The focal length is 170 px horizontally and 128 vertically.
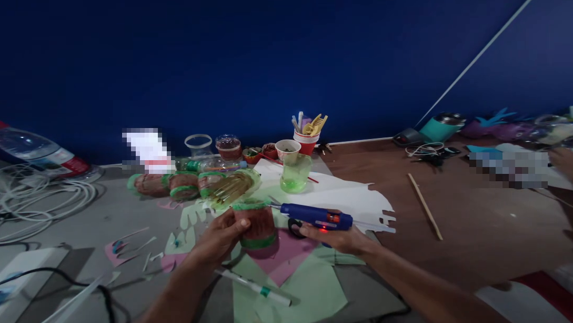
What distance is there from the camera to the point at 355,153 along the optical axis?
0.567 m

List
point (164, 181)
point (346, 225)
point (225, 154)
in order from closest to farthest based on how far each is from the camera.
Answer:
point (346, 225)
point (164, 181)
point (225, 154)

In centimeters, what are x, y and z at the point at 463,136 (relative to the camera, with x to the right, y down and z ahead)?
(71.4, -13.2, 68.5)

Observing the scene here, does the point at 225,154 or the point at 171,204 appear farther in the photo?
the point at 225,154

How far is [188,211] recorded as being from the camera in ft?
1.270

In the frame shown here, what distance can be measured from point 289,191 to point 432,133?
1.873 ft

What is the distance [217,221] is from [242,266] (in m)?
0.118

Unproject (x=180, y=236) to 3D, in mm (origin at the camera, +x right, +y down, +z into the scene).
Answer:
(-212, 199, 342)

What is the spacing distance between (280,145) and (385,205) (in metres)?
0.341

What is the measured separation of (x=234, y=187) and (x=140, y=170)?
346 mm

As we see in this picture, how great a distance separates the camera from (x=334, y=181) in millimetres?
462

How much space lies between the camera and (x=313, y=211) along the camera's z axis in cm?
25.0

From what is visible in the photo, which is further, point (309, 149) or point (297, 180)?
point (309, 149)

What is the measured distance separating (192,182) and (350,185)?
1.317 feet

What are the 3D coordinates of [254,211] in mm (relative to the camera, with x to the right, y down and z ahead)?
(-51, 105, 273)

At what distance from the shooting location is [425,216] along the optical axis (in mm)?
393

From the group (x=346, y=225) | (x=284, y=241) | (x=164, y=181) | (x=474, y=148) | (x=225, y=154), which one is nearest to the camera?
(x=346, y=225)

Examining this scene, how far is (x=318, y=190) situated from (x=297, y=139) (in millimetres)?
194

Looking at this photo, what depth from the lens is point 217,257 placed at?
25.4 centimetres

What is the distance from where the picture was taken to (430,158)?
0.556m

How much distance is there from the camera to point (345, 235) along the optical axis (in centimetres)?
23.5

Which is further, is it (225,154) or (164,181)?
(225,154)

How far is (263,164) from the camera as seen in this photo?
1.590 ft
